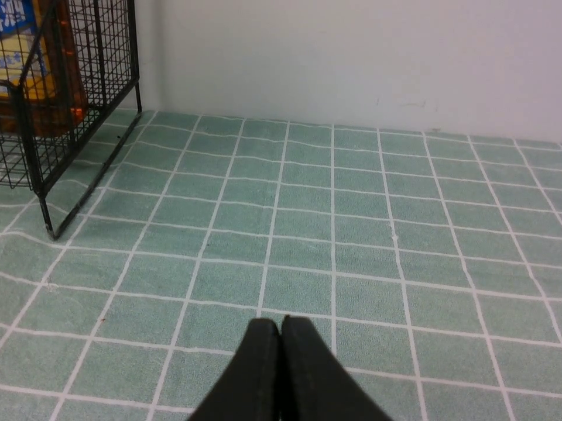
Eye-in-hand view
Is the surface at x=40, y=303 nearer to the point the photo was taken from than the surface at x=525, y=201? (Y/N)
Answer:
Y.
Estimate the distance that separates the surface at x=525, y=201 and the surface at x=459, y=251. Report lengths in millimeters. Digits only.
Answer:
110
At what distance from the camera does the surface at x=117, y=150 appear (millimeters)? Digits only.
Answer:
510
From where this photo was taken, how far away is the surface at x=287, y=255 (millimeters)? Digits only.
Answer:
392
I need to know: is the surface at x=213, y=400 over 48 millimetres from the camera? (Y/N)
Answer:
Y.
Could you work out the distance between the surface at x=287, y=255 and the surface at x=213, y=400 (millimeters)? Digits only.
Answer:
312
